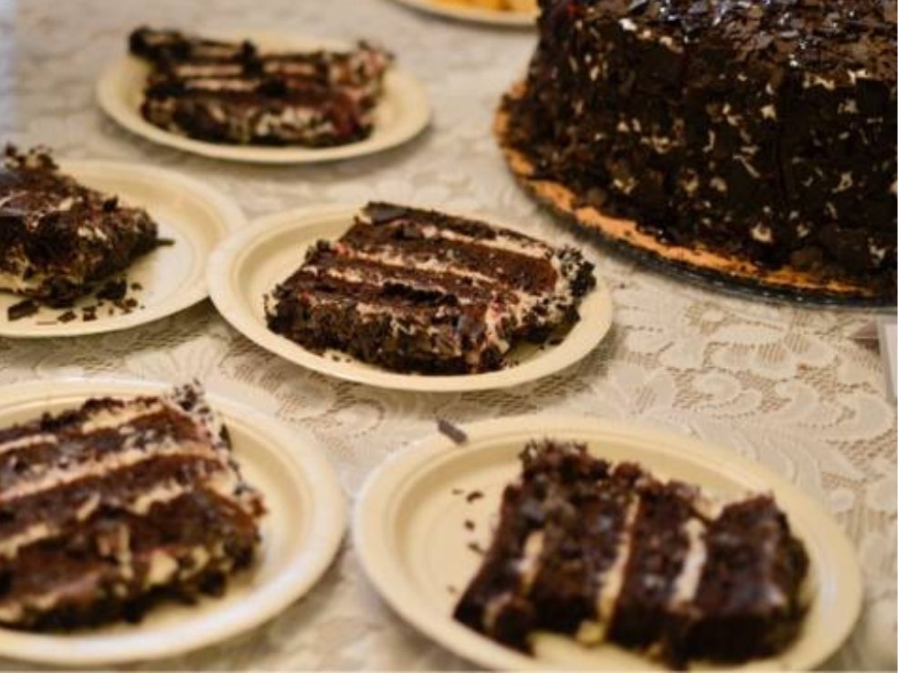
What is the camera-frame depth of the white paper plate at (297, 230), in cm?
84.7
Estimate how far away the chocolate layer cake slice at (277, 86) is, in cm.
103.0
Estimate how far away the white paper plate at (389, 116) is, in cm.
104.8
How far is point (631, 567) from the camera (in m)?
0.678
